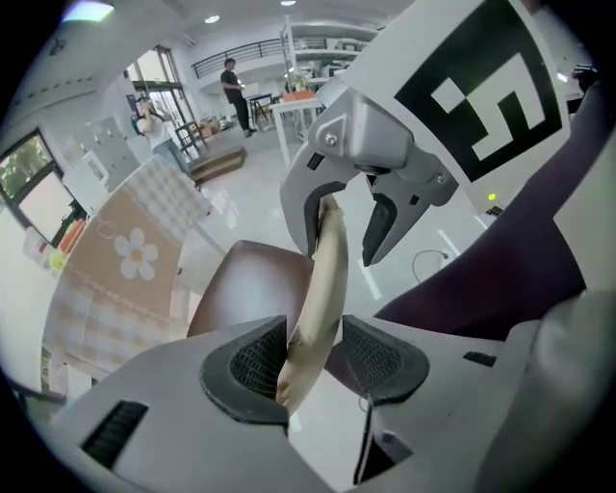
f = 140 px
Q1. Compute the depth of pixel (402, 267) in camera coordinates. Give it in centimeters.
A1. 82.3 cm.

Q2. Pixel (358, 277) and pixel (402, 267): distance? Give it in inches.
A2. 11.9 in.

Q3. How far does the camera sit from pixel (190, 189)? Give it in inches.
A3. 24.2 in.

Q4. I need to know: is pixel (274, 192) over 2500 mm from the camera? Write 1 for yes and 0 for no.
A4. 0

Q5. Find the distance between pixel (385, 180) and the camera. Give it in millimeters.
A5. 102 mm.

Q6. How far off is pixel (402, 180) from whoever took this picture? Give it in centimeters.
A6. 9.9 cm.

